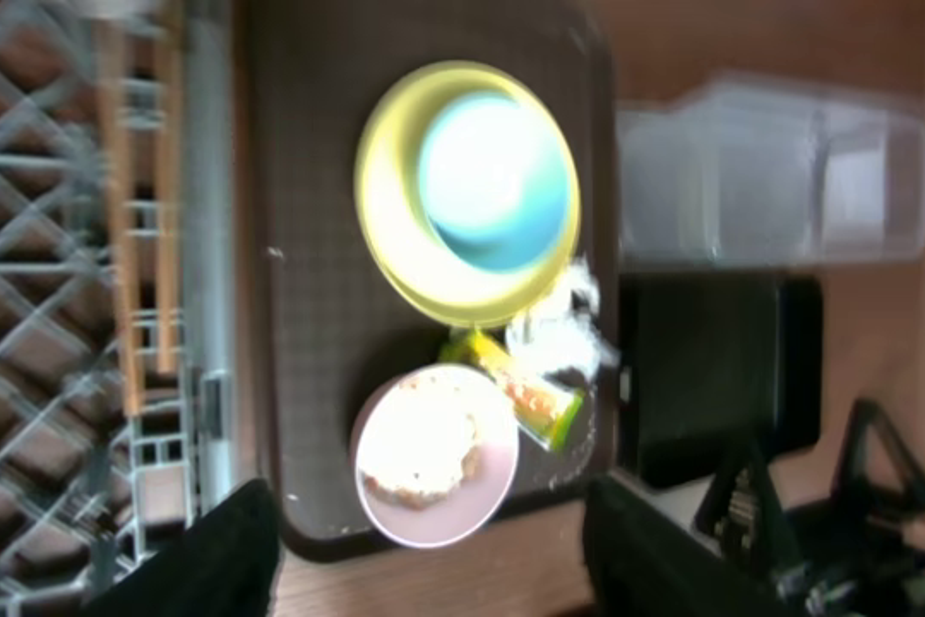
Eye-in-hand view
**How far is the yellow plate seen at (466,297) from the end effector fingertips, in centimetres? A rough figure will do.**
Measured from the fingertips, the yellow plate seen at (466,297) is 32 cm away.

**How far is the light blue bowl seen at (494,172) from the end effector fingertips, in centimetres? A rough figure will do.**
Measured from the fingertips, the light blue bowl seen at (494,172) is 36 cm away.

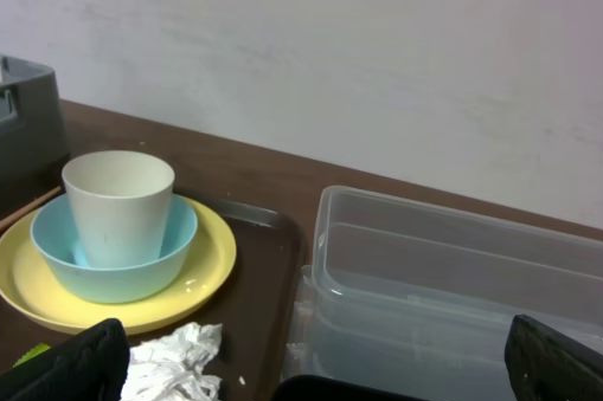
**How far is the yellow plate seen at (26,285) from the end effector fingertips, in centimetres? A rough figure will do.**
Measured from the fingertips, the yellow plate seen at (26,285) is 29 cm away.

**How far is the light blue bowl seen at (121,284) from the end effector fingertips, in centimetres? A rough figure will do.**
Measured from the fingertips, the light blue bowl seen at (121,284) is 22 cm away.

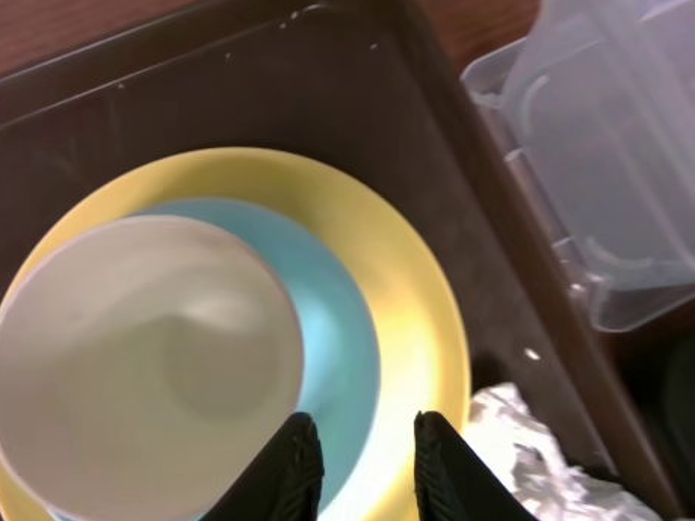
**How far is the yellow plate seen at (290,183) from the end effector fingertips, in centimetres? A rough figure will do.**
Measured from the fingertips, the yellow plate seen at (290,183) is 13 cm away.

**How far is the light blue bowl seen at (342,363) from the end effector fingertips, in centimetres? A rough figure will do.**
Measured from the fingertips, the light blue bowl seen at (342,363) is 7 cm away.

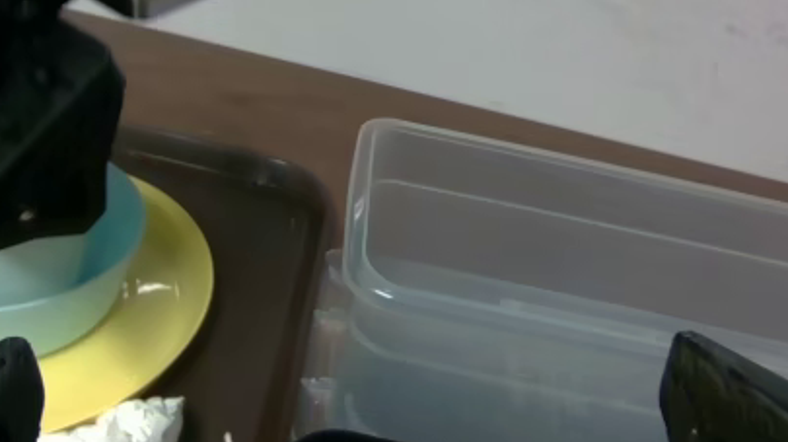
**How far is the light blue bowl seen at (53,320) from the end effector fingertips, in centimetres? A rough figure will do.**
Measured from the fingertips, the light blue bowl seen at (53,320) is 21 cm away.

